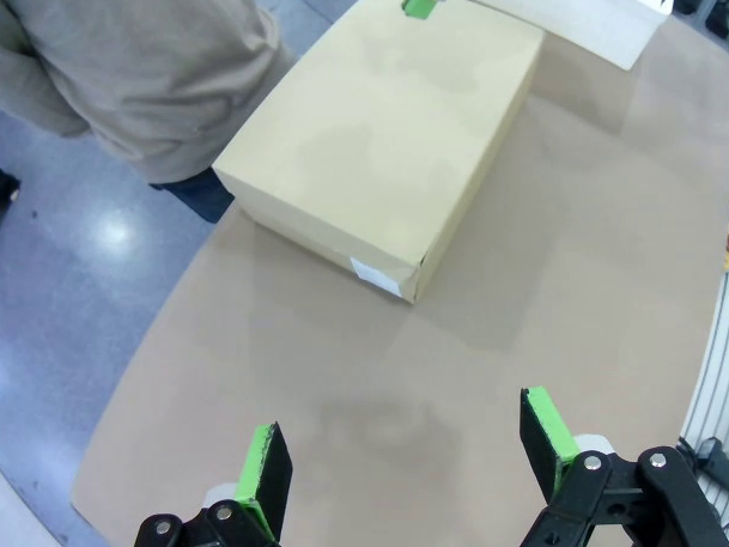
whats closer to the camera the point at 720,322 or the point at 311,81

Closer: the point at 311,81

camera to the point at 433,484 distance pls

39.0 centimeters, roughly.

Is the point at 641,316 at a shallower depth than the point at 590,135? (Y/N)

Y

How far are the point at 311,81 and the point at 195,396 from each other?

Just about 35.2 centimeters.

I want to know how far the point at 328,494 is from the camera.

Roughly 39.2 centimeters.

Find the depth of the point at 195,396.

Roughly 43.1 centimeters from the viewpoint.

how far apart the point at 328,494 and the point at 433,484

Around 10.6 centimeters, point to point.

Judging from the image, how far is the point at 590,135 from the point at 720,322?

They're about 38.4 centimeters apart.

